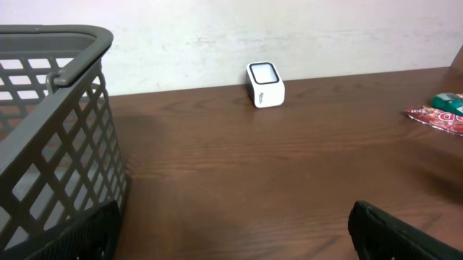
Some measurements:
The separation between the fingertips and the grey basket at <63, 176> measures 19 centimetres.
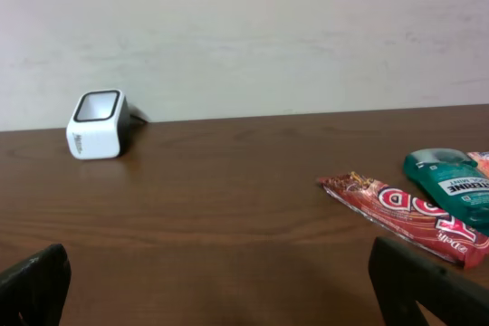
The separation between the fingertips and the red wrapper at <423, 225> measures 28 centimetres.
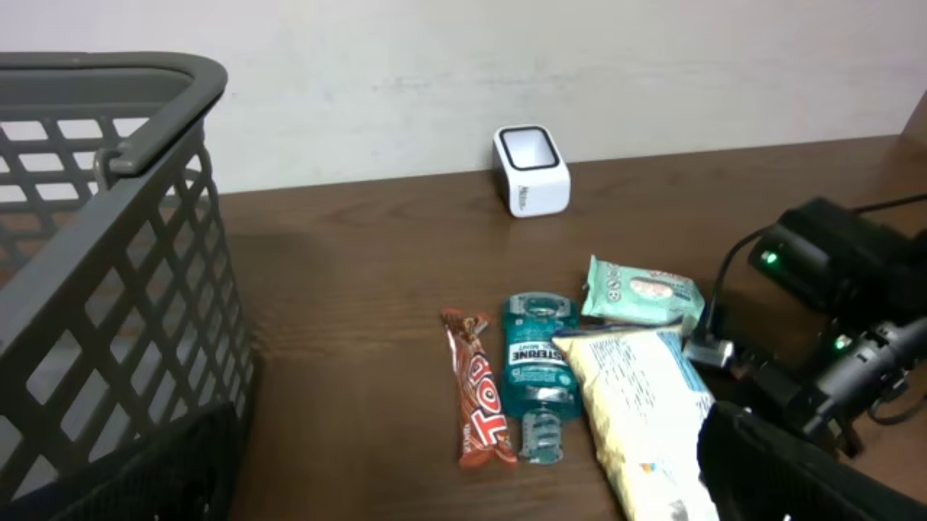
The separation between the fingertips and the grey basket at <126, 349> measures 20 centimetres.
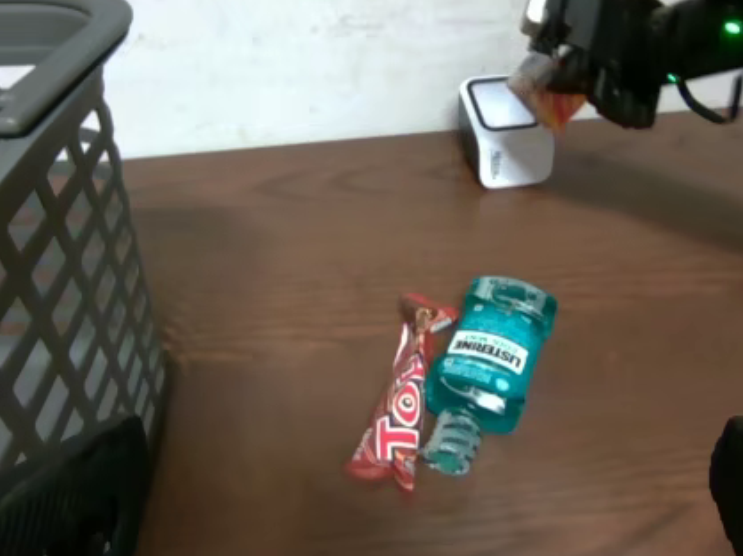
The separation between the fingertips and the teal bottle at <484, 368> measures 32 centimetres.
